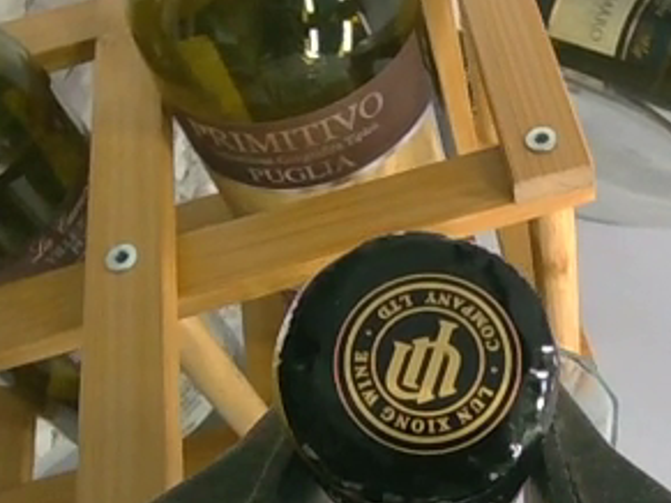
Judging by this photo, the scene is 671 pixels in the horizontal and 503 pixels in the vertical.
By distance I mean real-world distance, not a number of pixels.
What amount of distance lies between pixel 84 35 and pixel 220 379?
114 millimetres

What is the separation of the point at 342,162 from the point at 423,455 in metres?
0.143

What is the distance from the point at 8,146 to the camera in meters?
0.255

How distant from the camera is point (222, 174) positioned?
25.2cm

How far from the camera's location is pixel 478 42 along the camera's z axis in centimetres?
24.0

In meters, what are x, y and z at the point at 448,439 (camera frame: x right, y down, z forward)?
(0.013, 0.022, 0.105)

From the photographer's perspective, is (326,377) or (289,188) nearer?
(326,377)

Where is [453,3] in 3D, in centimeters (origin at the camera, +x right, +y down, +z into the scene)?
(3.5, -7.4, 26.8)

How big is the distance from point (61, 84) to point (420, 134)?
0.128 m

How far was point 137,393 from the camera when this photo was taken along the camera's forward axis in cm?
20.5

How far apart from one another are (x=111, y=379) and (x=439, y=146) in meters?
0.113

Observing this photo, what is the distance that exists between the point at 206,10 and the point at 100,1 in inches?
3.40

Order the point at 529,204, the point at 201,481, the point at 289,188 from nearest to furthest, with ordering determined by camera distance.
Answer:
1. the point at 201,481
2. the point at 529,204
3. the point at 289,188

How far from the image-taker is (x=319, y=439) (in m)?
0.105

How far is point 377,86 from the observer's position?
230 millimetres

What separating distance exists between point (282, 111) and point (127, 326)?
2.44 inches

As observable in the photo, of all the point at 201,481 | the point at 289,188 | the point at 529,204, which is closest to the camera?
the point at 201,481

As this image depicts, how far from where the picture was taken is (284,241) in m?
0.230

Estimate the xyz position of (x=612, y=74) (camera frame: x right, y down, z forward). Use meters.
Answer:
(0.178, -0.114, 0.566)

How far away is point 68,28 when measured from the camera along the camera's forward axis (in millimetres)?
294

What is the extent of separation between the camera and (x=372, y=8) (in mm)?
222

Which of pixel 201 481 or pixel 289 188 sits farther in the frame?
pixel 289 188
